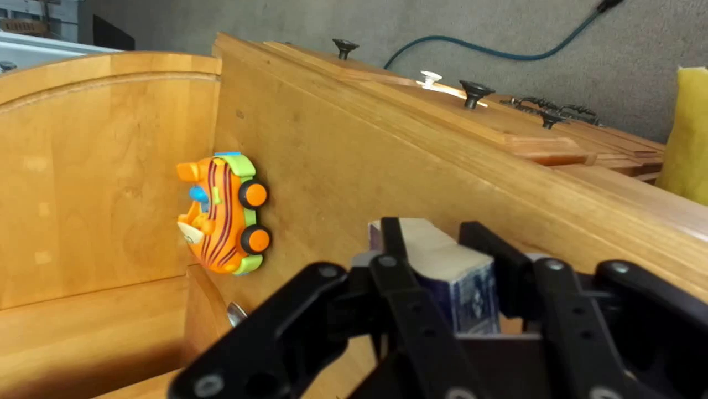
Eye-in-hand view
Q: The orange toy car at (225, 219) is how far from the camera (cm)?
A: 37.6
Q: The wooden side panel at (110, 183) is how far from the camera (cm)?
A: 43.1
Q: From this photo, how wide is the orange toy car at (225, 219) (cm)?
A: 8.2
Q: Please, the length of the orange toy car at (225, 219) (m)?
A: 0.116
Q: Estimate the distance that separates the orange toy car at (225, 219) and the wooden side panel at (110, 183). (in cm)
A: 15.4
